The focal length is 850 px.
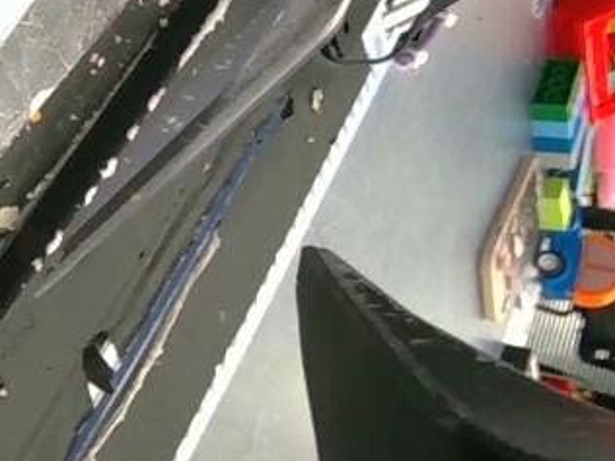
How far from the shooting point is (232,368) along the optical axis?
1.178ft

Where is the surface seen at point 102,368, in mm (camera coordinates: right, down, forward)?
(-70, 47, 280)

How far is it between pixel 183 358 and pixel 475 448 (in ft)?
0.853

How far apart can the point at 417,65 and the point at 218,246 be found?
21.8cm

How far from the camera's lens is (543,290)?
87.2 centimetres

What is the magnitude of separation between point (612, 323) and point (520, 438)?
3964mm

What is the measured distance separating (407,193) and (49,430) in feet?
1.012

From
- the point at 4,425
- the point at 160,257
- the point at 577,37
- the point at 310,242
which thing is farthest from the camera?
the point at 577,37

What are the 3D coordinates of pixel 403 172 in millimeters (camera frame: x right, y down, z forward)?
(54, -35, 515)

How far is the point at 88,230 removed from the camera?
0.849 feet

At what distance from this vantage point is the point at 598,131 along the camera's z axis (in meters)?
0.896

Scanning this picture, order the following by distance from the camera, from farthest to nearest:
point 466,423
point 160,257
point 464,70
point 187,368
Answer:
point 464,70 → point 187,368 → point 160,257 → point 466,423

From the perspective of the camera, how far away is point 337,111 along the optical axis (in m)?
0.415

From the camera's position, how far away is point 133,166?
0.280 m

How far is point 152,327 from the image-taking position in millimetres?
303

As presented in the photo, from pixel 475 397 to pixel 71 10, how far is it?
198 millimetres

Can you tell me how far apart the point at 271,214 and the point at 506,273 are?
408 millimetres

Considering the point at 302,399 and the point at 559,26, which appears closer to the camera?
the point at 302,399

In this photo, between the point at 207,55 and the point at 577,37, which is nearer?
the point at 207,55

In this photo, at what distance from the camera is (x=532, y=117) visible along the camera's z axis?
30.51 inches

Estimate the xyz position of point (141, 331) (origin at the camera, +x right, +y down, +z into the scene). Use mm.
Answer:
(-60, 36, 297)

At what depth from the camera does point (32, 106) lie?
0.235m
